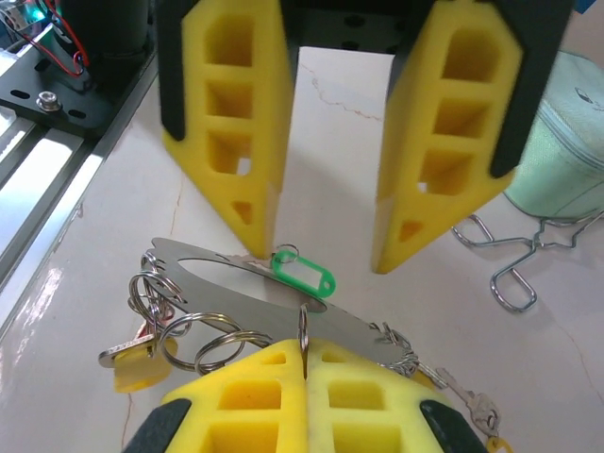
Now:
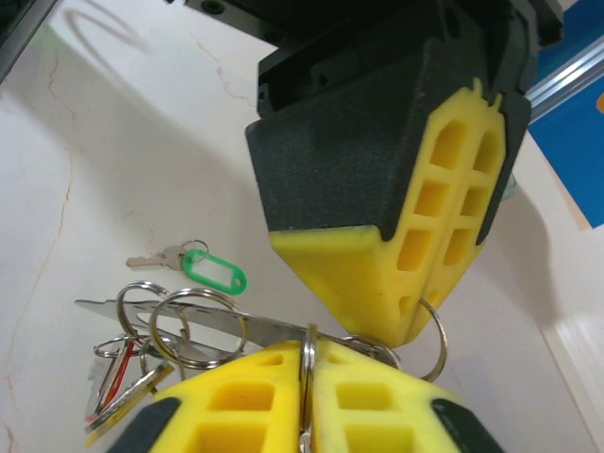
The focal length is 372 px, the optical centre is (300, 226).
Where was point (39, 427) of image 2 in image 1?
[146, 397]
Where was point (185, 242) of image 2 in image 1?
[279, 245]
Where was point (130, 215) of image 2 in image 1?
hidden
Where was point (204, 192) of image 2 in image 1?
[296, 197]
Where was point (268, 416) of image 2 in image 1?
on the gripper
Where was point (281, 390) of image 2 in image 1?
on the gripper
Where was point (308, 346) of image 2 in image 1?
on the gripper
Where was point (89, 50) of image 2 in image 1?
hidden
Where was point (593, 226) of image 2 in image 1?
out of view
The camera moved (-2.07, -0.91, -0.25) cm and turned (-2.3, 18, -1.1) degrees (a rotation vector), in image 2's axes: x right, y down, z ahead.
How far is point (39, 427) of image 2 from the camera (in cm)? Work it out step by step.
In image 1: (146, 397)
Lens distortion: small
Without the rotation = (146, 397) rotated by (2.3, -18, 1.1) degrees = (-16, 408)
Parallax in x = -16 - 39 = -55 px
Pixels from centre = -16 - 300 = -316 px
Depth = (focal length * move right - pixels from centre * move ahead) / parallax = (372 * (-2.07) - (-316) * (-0.25)) / (-55) = (-770.04 - 79) / (-55) = -849.04 / (-55) = 15.4 cm
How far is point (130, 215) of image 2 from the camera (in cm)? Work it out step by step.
In image 1: hidden, so can't triangulate
Depth by eye ~ 23.4 cm
